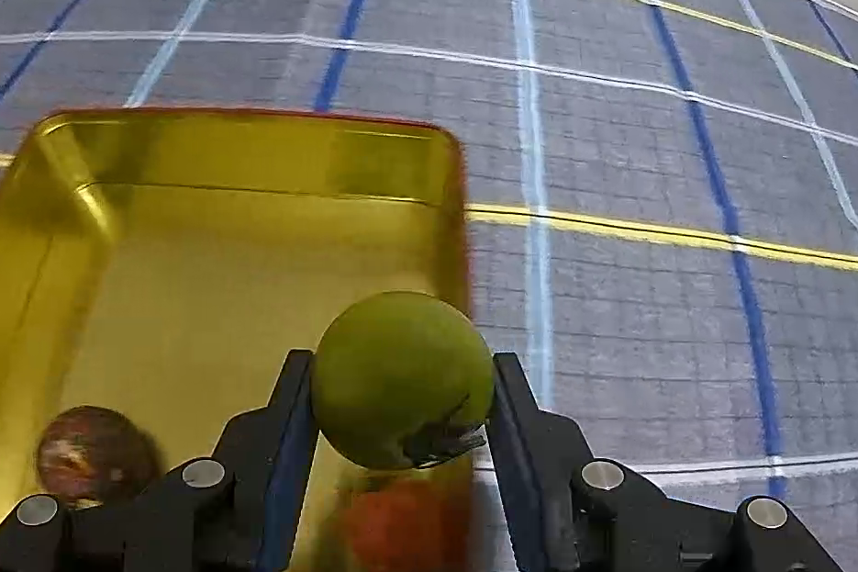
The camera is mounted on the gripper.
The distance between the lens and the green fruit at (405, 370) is 9.5 centimetres.
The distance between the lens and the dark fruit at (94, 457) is 14.5 centimetres.
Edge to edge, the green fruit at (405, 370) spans 3.3 centimetres.
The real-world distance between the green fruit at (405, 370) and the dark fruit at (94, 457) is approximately 11.8 centimetres.
